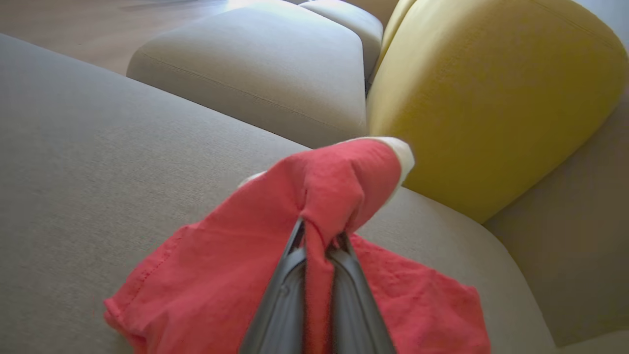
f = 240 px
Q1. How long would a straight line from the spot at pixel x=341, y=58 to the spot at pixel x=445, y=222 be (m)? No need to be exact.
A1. 0.69

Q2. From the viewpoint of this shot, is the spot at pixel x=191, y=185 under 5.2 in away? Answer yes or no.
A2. no

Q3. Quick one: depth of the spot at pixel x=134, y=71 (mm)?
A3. 492

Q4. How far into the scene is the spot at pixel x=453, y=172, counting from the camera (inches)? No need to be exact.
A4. 19

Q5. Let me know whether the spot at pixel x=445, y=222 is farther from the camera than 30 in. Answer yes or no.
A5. no

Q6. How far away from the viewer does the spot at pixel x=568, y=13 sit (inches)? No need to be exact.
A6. 13

